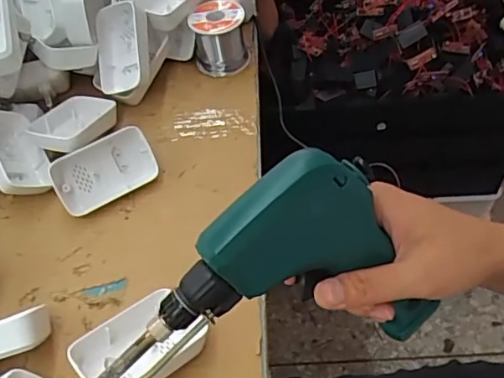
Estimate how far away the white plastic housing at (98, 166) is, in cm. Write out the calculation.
Edge pixels: (57, 195), (151, 148)
True span: about 10.3 cm
Span in pixels = sqrt((151 - 57)^2 + (195 - 148)^2) = 105 px
Focal length: about 540 px
Distance = focal length * true span / span in pixels = 540 * 10.3 / 105 = 53.0 cm
